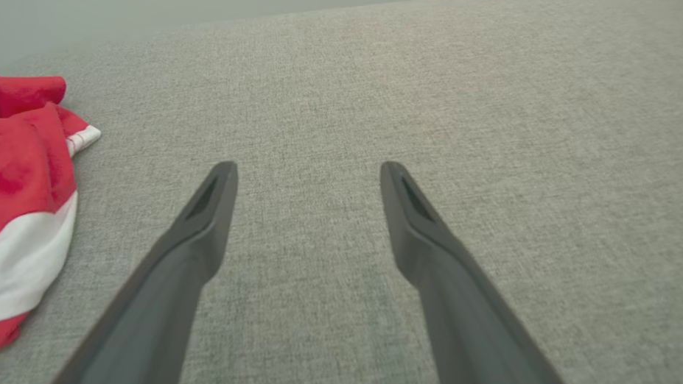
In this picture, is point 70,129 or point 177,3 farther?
point 177,3

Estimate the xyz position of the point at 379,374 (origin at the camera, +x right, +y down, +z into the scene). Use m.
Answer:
(0.011, 0.055, 0.117)

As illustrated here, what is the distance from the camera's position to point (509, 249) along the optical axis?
5.70 inches

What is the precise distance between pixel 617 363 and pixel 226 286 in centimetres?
12.7

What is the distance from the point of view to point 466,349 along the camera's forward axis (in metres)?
0.065

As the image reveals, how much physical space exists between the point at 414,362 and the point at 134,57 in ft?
0.921

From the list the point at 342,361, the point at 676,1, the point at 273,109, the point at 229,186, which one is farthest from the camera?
the point at 676,1

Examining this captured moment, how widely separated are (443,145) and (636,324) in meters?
0.095

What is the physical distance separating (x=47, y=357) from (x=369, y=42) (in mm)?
253

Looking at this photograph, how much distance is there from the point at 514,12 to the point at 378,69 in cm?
15.6

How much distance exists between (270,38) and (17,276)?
0.229 meters

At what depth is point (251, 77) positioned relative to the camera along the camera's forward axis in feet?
0.738

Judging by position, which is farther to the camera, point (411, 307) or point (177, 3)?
point (177, 3)

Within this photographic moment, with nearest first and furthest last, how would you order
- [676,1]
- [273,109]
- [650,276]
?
[650,276]
[273,109]
[676,1]

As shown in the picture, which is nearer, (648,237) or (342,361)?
(342,361)

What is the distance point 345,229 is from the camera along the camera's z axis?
14.8 cm

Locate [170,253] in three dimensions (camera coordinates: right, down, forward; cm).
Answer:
(-3.5, 1.3, 7.1)

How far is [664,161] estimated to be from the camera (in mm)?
176

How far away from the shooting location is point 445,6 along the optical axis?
0.324 meters

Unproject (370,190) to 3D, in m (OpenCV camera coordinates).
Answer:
(0.012, -0.001, 0.161)

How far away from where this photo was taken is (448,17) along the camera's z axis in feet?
0.968

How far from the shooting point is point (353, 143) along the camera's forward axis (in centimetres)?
18.1

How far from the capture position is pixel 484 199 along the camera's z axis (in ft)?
0.522
